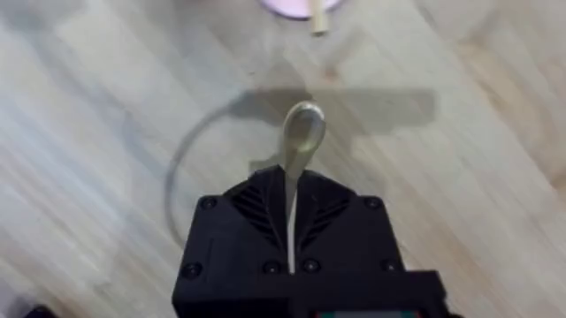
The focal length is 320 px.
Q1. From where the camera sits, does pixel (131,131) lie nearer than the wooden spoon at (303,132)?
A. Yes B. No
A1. B. No

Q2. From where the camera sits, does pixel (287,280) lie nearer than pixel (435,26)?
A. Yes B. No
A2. A. Yes

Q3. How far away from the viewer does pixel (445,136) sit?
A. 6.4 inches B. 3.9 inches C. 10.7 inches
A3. C. 10.7 inches

